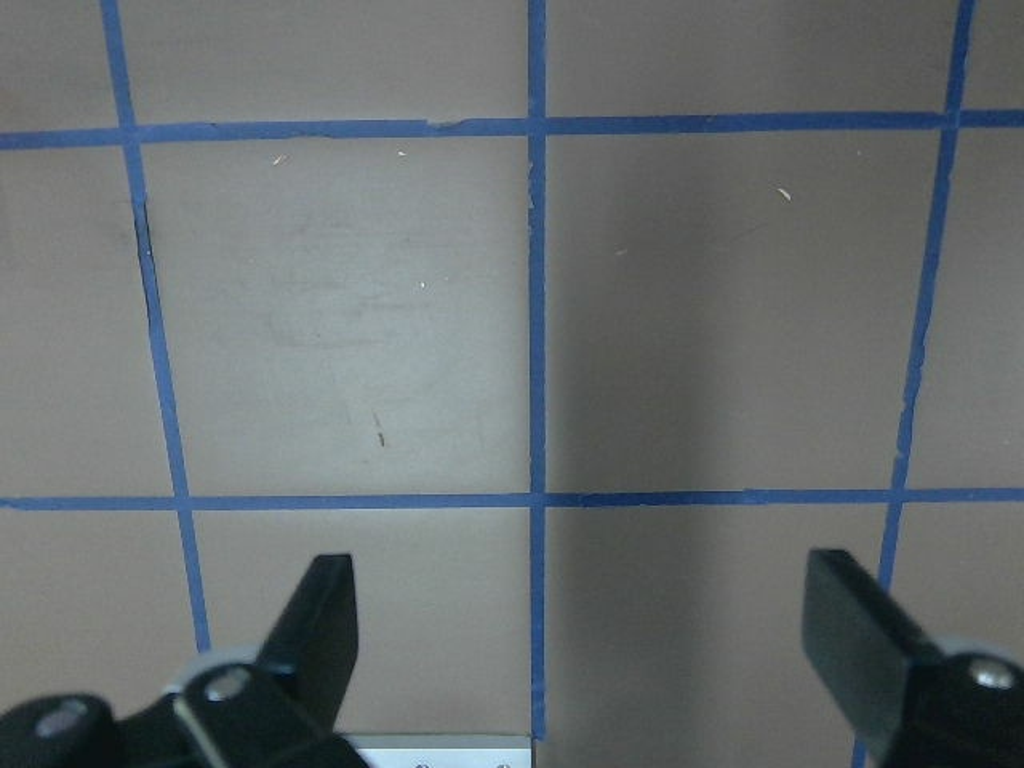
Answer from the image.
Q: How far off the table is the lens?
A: 45.8 centimetres
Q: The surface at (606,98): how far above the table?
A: 0.0 centimetres
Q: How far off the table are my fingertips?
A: 31.7 centimetres
